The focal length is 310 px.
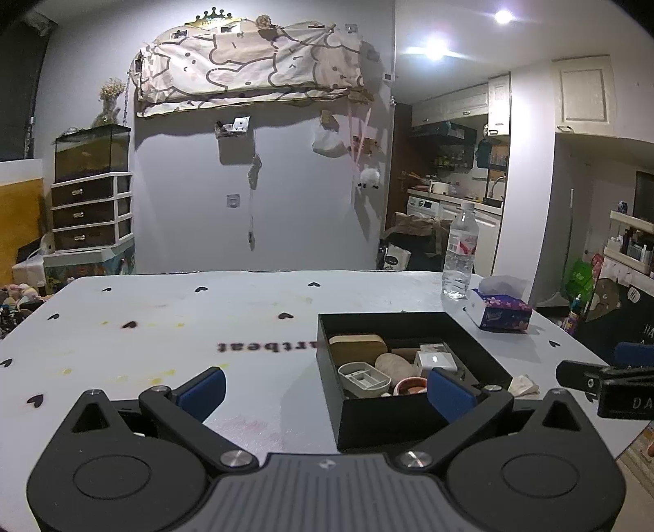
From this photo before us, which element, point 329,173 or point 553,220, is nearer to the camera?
point 329,173

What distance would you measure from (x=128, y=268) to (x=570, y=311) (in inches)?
94.27

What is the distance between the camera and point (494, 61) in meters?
1.350

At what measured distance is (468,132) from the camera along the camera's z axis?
2.516m

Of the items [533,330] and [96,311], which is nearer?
[96,311]

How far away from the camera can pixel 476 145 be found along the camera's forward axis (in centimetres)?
256.7

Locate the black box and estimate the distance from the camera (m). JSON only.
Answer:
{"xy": [384, 421], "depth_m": 0.271}

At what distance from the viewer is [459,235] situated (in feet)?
2.062

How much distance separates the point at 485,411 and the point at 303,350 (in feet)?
1.254

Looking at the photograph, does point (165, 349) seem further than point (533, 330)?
No

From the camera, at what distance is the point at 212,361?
0.400 m

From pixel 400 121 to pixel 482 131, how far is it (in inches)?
40.03

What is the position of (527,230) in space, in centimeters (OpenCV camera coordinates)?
(127.7, -43.6, 160.7)

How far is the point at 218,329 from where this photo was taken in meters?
0.484

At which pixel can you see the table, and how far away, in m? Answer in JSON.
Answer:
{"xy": [143, 310], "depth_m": 0.519}

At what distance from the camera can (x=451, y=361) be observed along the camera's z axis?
0.381 meters

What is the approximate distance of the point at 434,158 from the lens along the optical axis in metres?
3.247

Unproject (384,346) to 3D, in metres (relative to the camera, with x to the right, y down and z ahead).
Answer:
(0.079, 0.064, 0.408)

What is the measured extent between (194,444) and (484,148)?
3.230m
